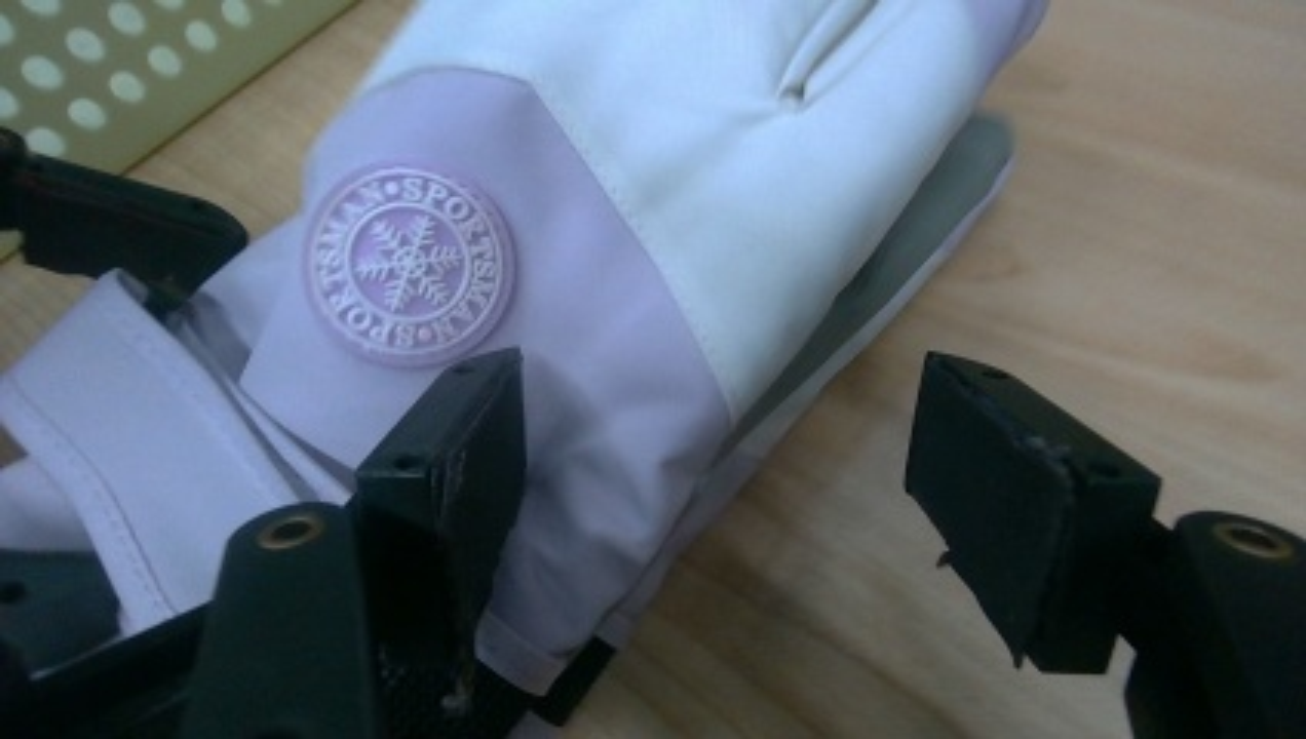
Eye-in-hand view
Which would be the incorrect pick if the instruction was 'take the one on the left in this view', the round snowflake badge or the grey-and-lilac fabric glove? the grey-and-lilac fabric glove
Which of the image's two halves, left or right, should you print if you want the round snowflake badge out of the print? right
